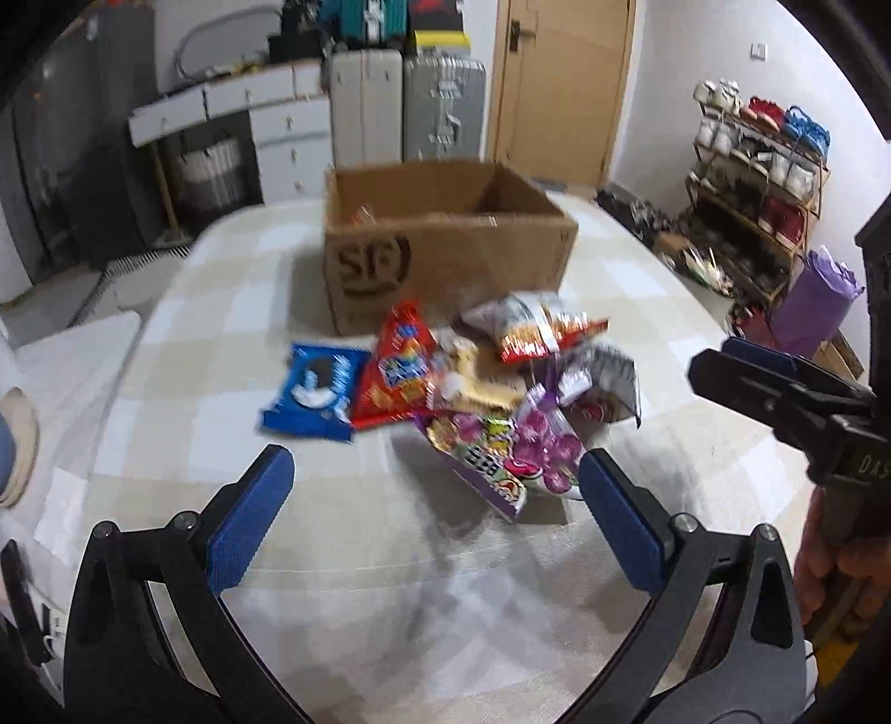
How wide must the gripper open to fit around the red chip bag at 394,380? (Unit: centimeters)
4.2
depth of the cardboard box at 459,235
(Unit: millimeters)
243
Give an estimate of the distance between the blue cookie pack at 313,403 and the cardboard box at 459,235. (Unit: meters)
0.156
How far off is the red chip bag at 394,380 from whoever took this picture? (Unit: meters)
0.220
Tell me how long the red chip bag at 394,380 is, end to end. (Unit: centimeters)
8.3
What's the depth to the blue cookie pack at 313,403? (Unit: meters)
0.212
